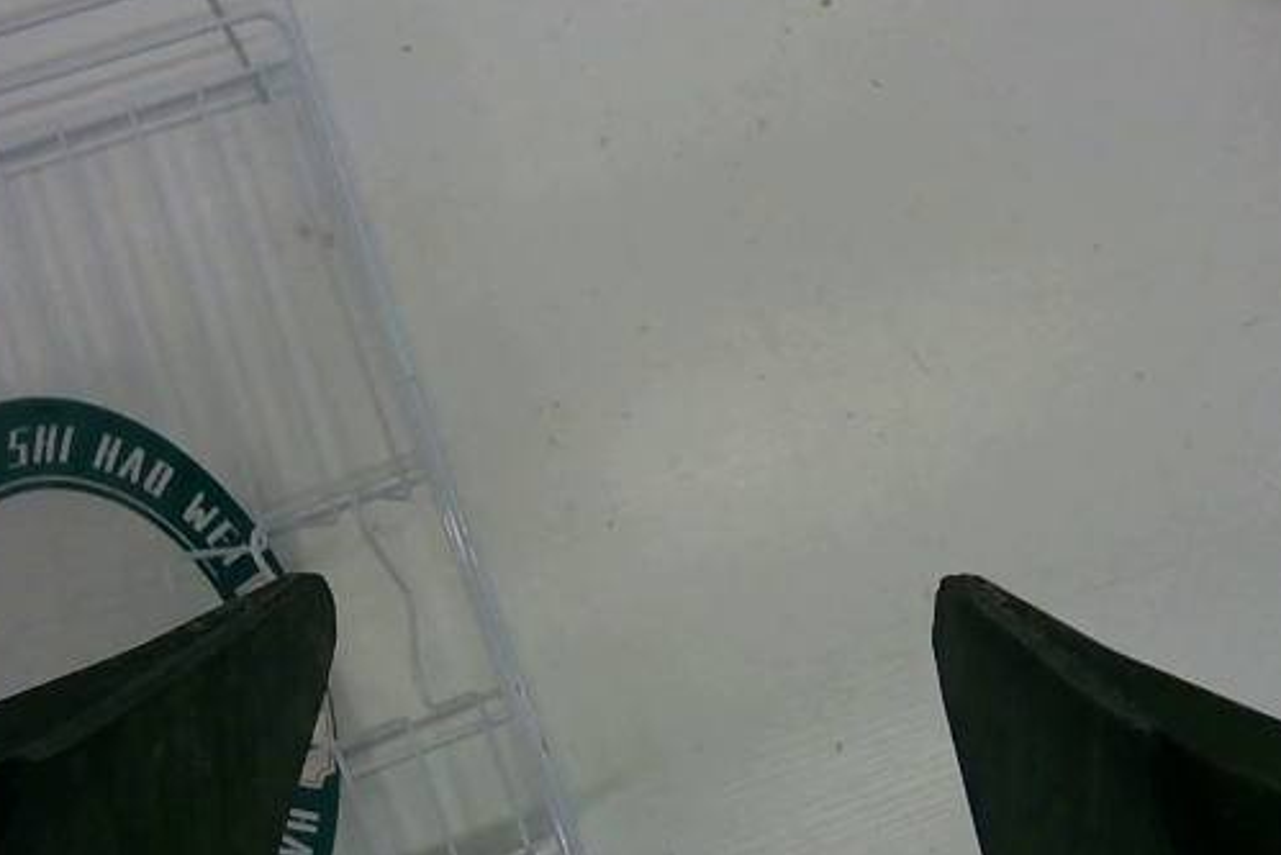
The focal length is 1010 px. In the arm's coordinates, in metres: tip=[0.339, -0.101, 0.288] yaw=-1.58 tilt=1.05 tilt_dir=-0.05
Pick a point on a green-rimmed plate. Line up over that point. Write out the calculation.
Green-rimmed plate: at (21, 591)
Where the gripper would land: (614, 632)
Offset right in the picture ≈ -0.247 m
Offset up in the picture ≈ 0.017 m
Picture right, in the arm's axes = (cos(yaw), sin(yaw)) = (cos(-1.58), sin(-1.58)) = (-0.009, -1.000)
Picture up, in the arm's axes = (-sin(yaw), cos(yaw)) = (1.000, -0.009)
Move = offset right × picture right + offset up × picture up = -0.247 × (-0.009, -1.000) + 0.017 × (1.000, -0.009) = (0.019, 0.247) m
Goal = tip + move = (0.339, -0.101) + (0.019, 0.247) = (0.358, 0.146) m
Distance to move = √(0.019² + 0.247²) = 0.248 m
Lined up before the move (within 0.02 m)? 0.248 ≥ 0.02, so no
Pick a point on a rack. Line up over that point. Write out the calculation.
Rack: at (101, 206)
Where the gripper would land: (614, 632)
Offset right in the picture ≈ -0.229 m
Offset up in the picture ≈ 0.188 m
Picture right, in the arm's axes = (cos(yaw), sin(yaw)) = (cos(-1.58), sin(-1.58)) = (-0.009, -1.000)
Picture up, in the arm's axes = (-sin(yaw), cos(yaw)) = (1.000, -0.009)
Move = offset right × picture right + offset up × picture up = -0.229 × (-0.009, -1.000) + 0.188 × (1.000, -0.009) = (0.190, 0.227) m
Goal = tip + move = (0.339, -0.101) + (0.190, 0.227) = (0.529, 0.126) m
Distance to move = √(0.190² + 0.227²) = 0.296 m
Lined up before the move (within 0.02 m)? 0.296 ≥ 0.02, so no
